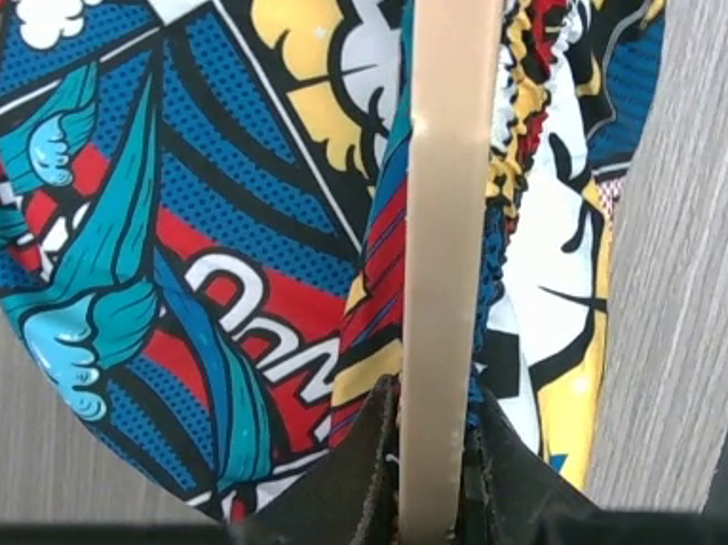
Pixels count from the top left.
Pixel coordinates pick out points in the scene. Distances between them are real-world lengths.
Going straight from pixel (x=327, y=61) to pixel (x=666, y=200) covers 13.1 centimeters.
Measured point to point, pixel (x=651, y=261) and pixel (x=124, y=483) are 24.5 centimeters apart.
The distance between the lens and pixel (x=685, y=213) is 26.3 centimeters.
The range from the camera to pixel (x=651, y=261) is 26.8 centimeters.
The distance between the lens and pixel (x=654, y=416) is 27.7 centimeters.
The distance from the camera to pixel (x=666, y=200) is 26.4 centimeters.
